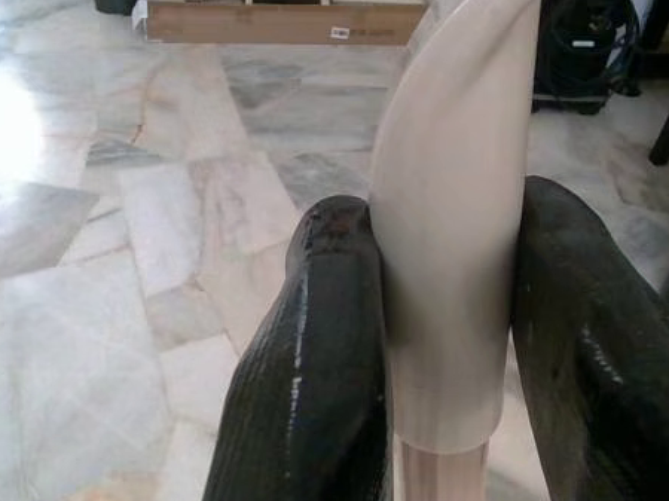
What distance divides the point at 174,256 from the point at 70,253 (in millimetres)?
173

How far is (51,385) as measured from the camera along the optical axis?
0.89m

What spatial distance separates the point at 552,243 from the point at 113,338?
95.1cm

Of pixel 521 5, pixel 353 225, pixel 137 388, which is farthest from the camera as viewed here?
pixel 137 388

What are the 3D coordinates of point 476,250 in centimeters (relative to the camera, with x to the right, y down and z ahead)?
(1.9, 0.0, 7.7)

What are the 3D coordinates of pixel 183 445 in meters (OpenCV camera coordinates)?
(-0.199, 0.259, 0.828)

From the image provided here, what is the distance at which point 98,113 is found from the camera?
4.564 ft

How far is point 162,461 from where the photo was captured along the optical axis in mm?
812

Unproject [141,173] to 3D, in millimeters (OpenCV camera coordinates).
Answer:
(-385, -158, 1242)

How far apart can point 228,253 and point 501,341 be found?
1.02m

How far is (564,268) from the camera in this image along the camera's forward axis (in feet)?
0.23

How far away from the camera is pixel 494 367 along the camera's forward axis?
0.315 feet

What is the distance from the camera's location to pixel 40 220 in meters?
1.13

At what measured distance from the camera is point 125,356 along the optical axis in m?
0.93

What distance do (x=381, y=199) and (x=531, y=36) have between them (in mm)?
27

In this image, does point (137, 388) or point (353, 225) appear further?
point (137, 388)

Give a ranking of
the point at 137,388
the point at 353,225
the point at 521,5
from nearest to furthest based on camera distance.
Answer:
the point at 521,5, the point at 353,225, the point at 137,388

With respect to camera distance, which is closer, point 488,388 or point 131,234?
point 488,388

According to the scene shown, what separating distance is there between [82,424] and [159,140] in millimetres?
675

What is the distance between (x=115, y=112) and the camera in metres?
1.40

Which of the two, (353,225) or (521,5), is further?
(353,225)

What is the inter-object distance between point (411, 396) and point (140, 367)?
87.8cm

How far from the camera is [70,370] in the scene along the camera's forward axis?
0.91m
